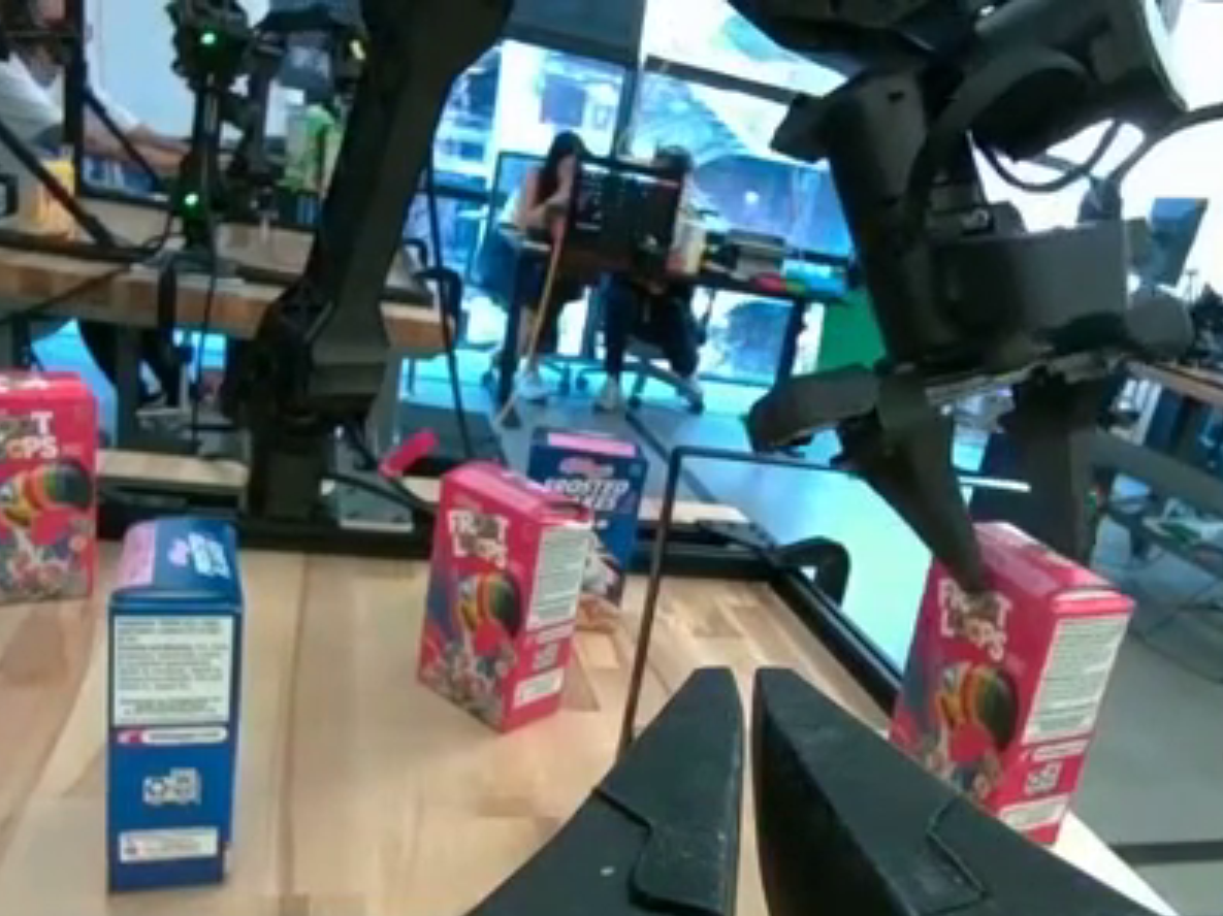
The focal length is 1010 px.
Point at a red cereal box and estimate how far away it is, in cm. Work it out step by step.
Position in the image: (512, 536)
Endpoints: (477, 716), (524, 476)
Size in pixels = √((524 - 477)² + (716 - 476)²) = 245 px
Real size ≈ 12.9 cm
Distance = focal length × real size / size in pixels = 1010 × 12.9 / 245 = 53.2 cm
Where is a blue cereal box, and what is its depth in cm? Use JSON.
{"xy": [174, 601], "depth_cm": 33.8}
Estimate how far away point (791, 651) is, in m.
0.690
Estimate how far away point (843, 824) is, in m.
0.071
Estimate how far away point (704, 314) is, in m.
4.623
